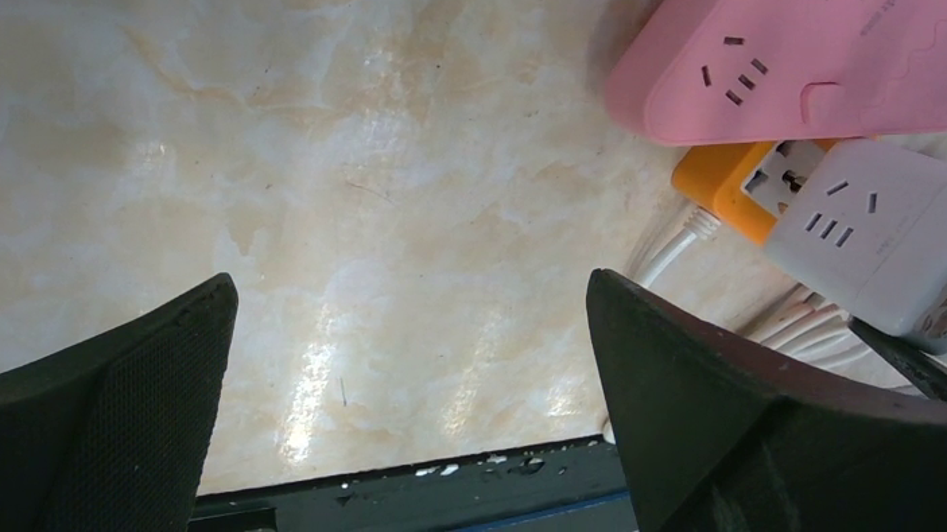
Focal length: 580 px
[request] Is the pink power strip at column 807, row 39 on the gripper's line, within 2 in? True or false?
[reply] False
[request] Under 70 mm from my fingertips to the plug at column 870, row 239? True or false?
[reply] False
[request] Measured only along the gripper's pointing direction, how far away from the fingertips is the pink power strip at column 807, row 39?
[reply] 9.3 cm
